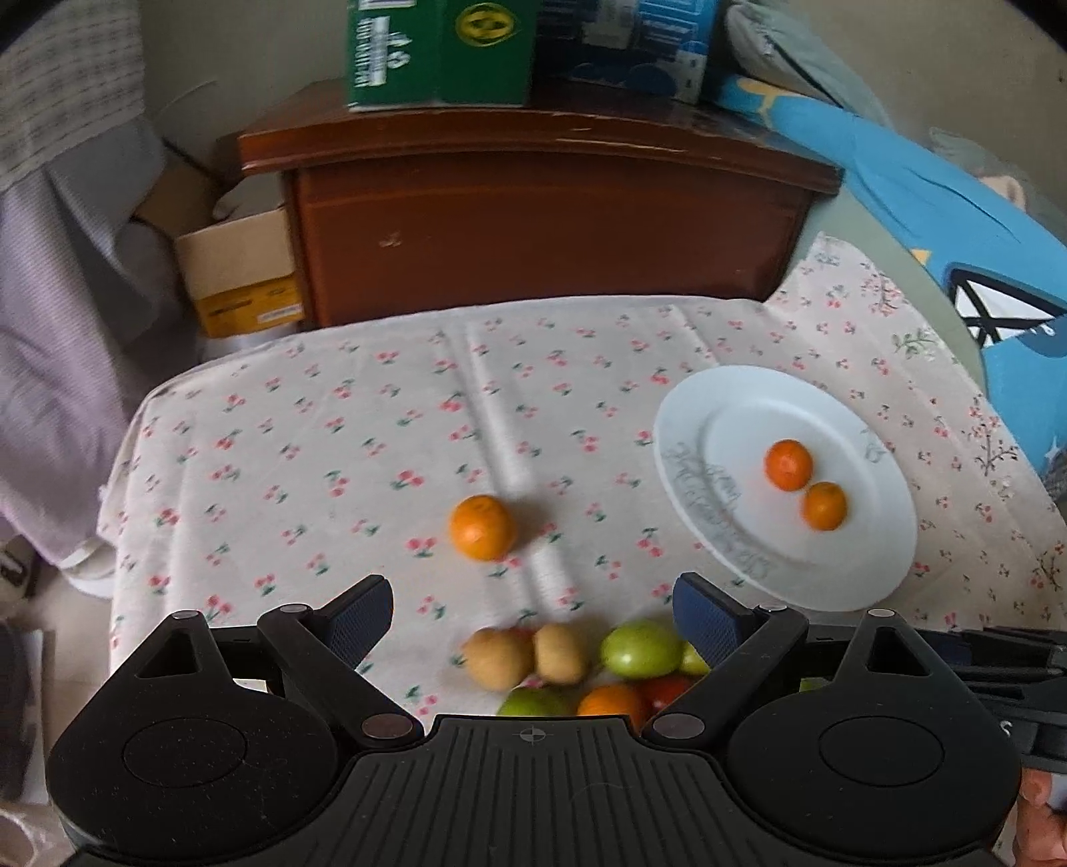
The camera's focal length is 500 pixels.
left or right: which way should the white plate at (717, 425) move to be centred horizontally in the shot? Answer: left
The orange at (479, 525): which way does the cardboard box at (650, 46) have to move to get there, right or left? Answer: left
When the cardboard box at (650, 46) is moved over to the cloth at (294, 467), does it end up farther from the camera or closer to it? Answer: closer
If the robot picked up the orange at (479, 525) and carried it over to the green box at (413, 52), would it move up or down in the image? Answer: up
The orange at (479, 525) wider than 51 mm? Yes or no? Answer: no
